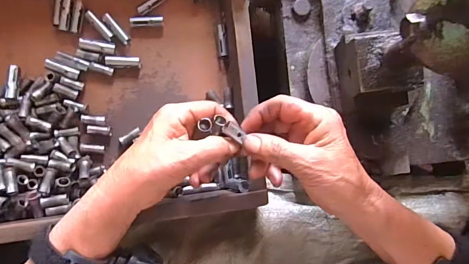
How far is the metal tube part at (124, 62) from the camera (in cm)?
39.7
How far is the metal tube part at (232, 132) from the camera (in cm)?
30.7
